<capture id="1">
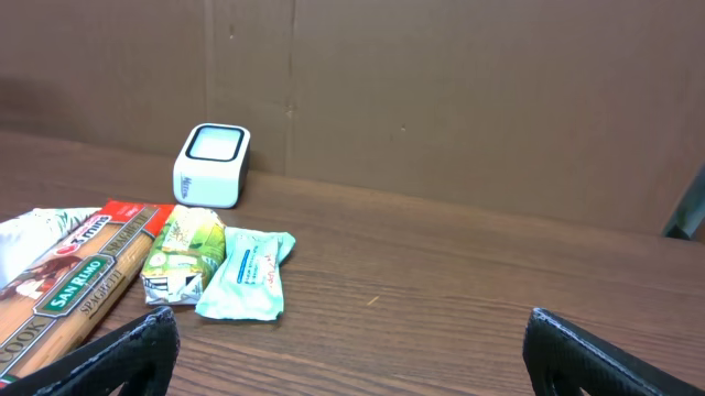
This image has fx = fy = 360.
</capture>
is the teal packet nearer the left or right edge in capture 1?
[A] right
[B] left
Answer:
[B] left
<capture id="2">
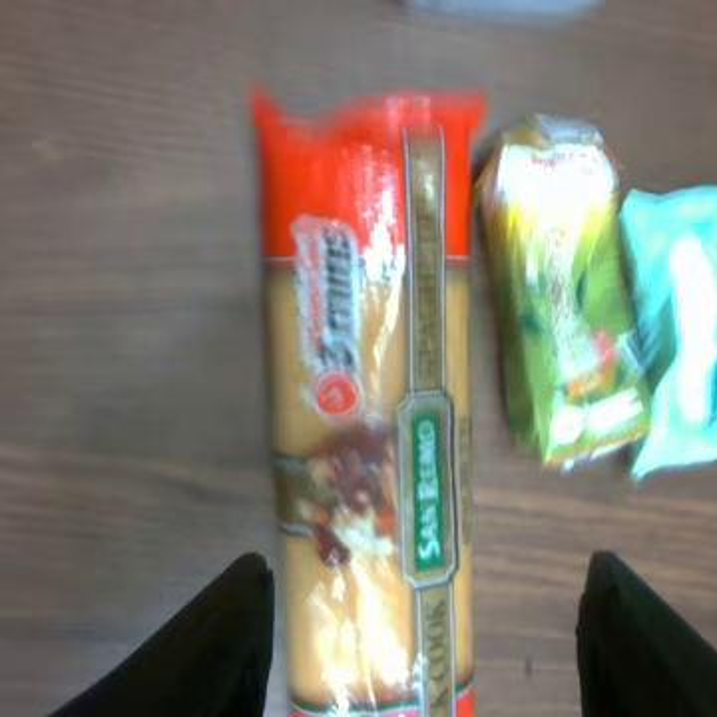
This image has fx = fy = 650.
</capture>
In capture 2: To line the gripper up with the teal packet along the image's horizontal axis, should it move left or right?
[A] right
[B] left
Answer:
[A] right
